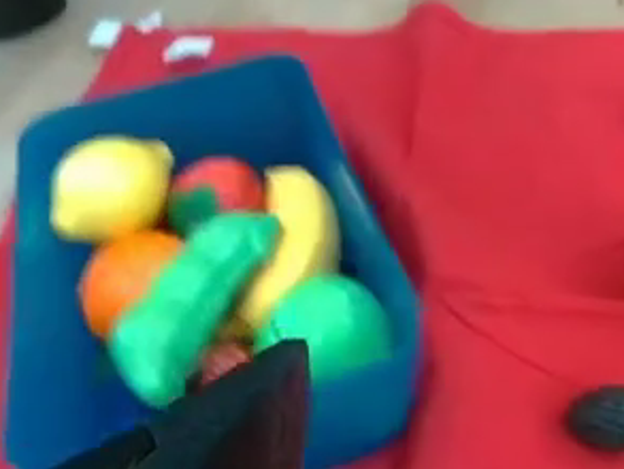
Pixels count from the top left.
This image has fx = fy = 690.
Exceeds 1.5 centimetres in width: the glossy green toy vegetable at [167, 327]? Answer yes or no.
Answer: yes
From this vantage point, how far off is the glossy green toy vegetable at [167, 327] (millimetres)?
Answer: around 231 millimetres
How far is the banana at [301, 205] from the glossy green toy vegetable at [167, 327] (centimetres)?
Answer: around 8.7 centimetres
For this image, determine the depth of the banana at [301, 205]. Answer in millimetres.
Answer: around 297 millimetres
